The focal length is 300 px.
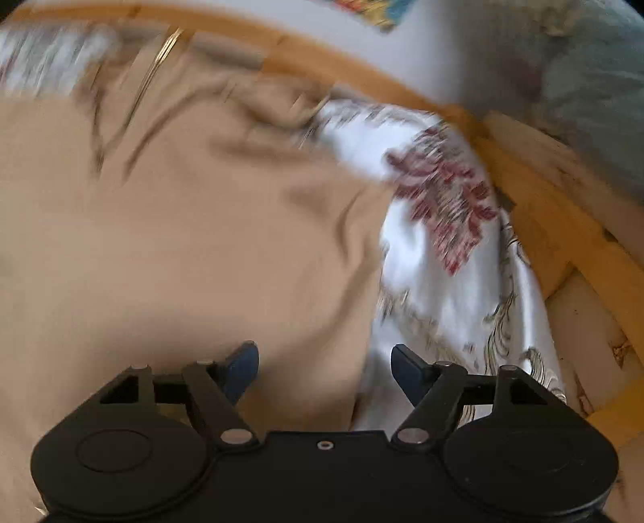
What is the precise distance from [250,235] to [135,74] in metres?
0.253

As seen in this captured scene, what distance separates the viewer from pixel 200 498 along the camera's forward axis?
0.121 ft

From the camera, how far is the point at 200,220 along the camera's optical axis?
196 millimetres

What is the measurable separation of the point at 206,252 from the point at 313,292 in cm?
7.5

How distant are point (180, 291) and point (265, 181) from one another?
0.120m

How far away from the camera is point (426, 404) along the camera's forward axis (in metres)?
0.068

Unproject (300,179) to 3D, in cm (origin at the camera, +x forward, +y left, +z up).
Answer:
(24.9, 2.2, 8.4)

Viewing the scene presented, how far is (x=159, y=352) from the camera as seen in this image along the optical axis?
0.142m

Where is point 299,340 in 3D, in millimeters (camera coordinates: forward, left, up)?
(170, 15, -37)

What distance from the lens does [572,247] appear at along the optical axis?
9.56 inches

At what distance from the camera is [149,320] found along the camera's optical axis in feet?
0.485

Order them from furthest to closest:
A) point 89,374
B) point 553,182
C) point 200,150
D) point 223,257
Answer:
point 553,182 → point 200,150 → point 223,257 → point 89,374

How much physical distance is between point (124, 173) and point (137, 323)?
134 millimetres

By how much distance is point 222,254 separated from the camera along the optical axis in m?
0.190

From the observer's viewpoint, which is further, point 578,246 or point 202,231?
point 578,246

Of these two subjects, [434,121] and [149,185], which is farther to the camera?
[434,121]

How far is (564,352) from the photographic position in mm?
237

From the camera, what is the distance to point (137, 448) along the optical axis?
4.4 centimetres

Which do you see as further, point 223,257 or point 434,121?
point 434,121

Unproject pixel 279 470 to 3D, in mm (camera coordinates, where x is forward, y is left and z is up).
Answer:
(46, 9, -35)

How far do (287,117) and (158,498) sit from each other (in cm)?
32.8

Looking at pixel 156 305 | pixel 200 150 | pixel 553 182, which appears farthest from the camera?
pixel 553 182
